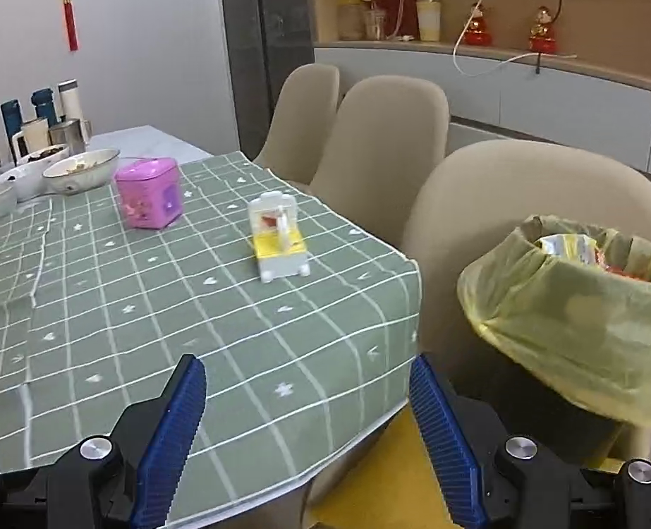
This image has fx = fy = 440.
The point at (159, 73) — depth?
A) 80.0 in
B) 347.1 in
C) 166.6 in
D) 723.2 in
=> A
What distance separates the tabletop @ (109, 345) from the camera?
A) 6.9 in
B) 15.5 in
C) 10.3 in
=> B
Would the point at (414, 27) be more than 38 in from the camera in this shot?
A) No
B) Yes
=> B
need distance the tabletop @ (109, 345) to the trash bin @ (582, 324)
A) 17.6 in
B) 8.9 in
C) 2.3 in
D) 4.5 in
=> A
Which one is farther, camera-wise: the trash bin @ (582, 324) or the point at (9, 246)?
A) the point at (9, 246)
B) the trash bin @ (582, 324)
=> A
